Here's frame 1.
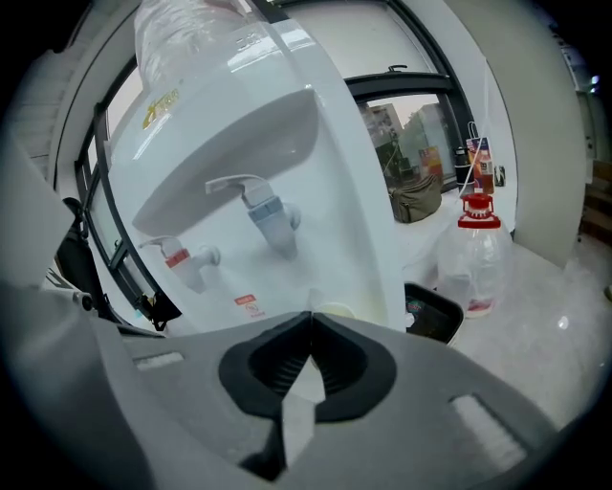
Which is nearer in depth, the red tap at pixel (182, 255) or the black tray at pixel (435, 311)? the red tap
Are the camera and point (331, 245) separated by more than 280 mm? no
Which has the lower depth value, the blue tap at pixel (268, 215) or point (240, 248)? the blue tap at pixel (268, 215)
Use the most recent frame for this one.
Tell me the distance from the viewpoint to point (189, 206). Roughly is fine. approximately 123 mm
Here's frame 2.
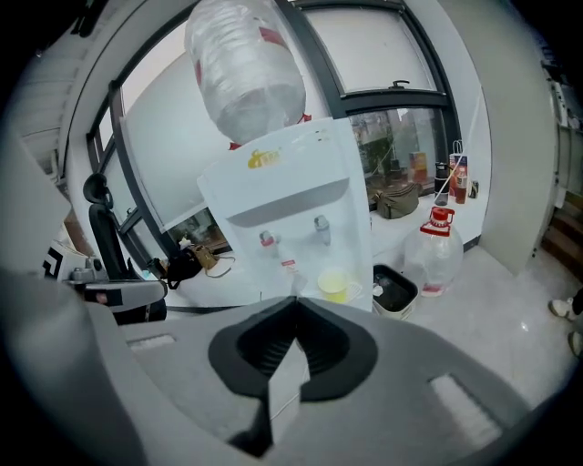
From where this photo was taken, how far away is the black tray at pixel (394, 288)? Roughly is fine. approximately 557 mm
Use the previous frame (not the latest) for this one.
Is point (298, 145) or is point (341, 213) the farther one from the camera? point (341, 213)
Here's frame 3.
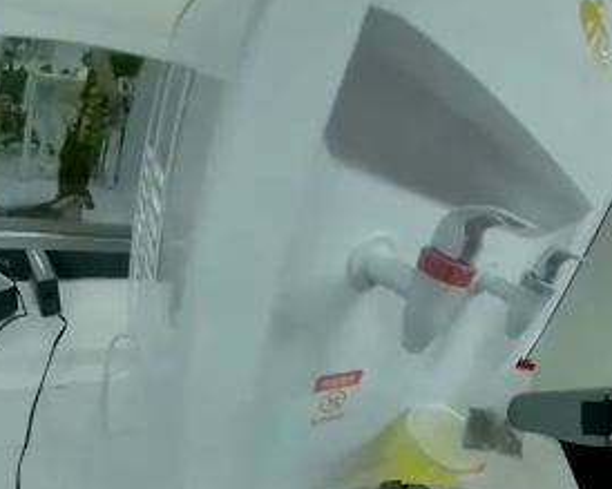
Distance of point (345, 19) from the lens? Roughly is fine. approximately 89 mm
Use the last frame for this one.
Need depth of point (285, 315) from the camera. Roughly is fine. approximately 152 mm
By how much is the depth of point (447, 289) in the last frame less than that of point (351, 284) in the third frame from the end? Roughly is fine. 38 mm
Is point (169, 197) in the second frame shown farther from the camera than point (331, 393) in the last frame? yes
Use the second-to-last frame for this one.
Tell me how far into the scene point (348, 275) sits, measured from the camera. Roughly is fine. approximately 325 mm
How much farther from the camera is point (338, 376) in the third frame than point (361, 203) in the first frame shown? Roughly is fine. 77 mm
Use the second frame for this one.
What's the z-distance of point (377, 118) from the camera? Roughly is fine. approximately 688 mm
